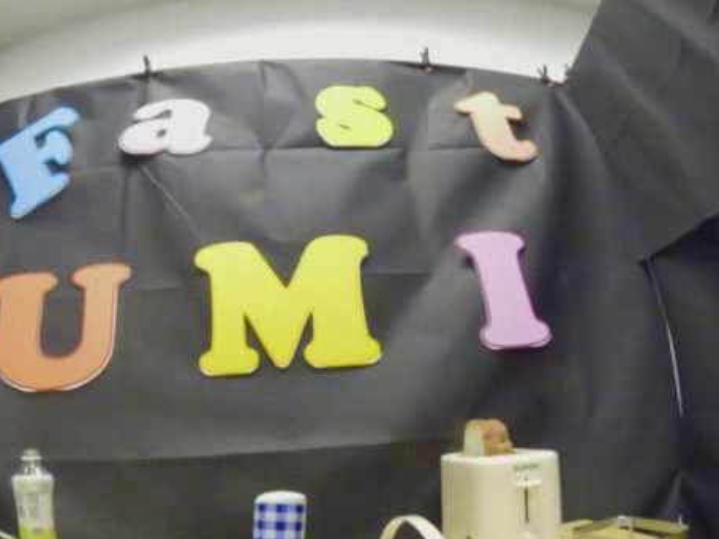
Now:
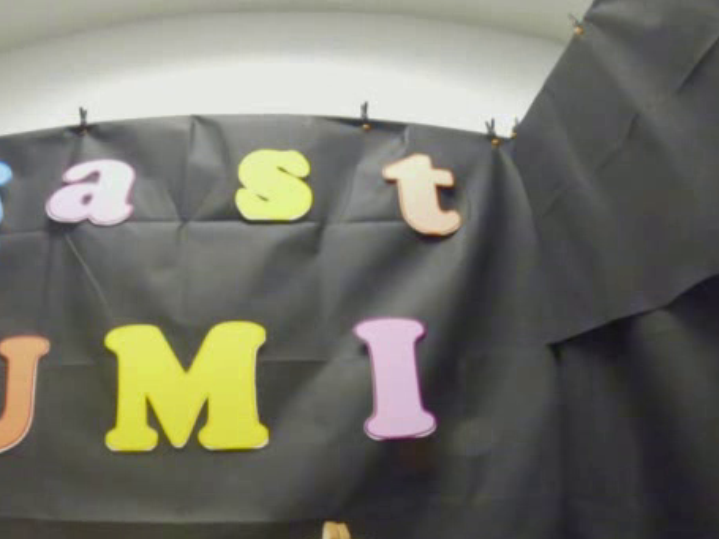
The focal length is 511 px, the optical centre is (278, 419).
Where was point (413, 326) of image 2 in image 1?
[513, 239]
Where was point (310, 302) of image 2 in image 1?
[406, 219]
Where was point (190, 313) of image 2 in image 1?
[285, 230]
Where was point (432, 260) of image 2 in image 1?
[516, 183]
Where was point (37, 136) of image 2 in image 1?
[100, 85]
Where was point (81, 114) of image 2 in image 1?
[145, 63]
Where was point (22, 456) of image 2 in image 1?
[102, 389]
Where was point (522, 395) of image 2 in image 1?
[624, 312]
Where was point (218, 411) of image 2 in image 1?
[324, 326]
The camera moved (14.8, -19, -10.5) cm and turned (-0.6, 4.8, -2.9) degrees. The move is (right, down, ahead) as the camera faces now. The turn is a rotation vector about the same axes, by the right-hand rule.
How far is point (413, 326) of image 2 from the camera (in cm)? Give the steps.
Same point in image 1: (513, 239)
Lens distortion: too large to triangulate
Depth ≈ 111.5 cm
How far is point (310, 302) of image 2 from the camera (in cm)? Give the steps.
Same point in image 1: (406, 219)
Lens distortion: too large to triangulate
Depth ≈ 110.8 cm
